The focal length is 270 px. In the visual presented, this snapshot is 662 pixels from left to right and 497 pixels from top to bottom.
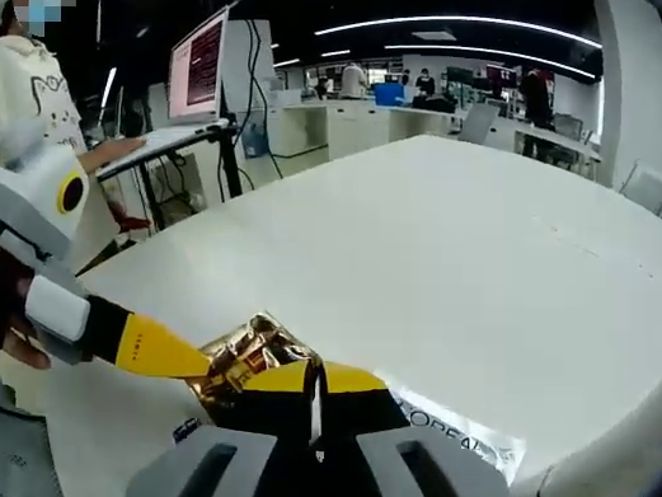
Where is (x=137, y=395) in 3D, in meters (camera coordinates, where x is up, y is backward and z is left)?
(-0.113, -0.140, 0.143)

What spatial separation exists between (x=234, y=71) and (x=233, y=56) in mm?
286

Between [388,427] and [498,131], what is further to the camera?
[498,131]

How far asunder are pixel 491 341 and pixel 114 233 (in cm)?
78.2

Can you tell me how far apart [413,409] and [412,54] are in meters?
6.17

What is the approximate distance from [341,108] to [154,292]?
2785mm

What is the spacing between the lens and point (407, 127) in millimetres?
2462

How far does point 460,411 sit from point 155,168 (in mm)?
2135

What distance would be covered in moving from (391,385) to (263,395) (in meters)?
0.11

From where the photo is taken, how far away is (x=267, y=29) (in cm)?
340.0

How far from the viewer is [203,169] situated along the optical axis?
5.463 feet

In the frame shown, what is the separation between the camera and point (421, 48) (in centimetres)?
428.3

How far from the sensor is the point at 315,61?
15.160 feet

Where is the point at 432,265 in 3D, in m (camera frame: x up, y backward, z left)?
(-0.017, -0.264, -0.105)

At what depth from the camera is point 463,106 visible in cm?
418.0

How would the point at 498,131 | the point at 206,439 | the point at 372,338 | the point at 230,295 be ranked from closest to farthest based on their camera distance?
the point at 206,439, the point at 372,338, the point at 230,295, the point at 498,131

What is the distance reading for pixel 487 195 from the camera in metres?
0.42

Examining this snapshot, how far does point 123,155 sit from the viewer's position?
0.35 metres

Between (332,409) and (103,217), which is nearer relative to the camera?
(332,409)

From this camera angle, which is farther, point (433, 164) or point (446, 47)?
point (446, 47)

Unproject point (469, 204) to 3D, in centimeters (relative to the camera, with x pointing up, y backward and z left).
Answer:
(7.1, -38.8, -22.4)

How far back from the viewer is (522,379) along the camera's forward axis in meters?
0.14

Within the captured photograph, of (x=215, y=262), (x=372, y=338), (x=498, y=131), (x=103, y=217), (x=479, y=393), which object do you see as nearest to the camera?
(x=479, y=393)
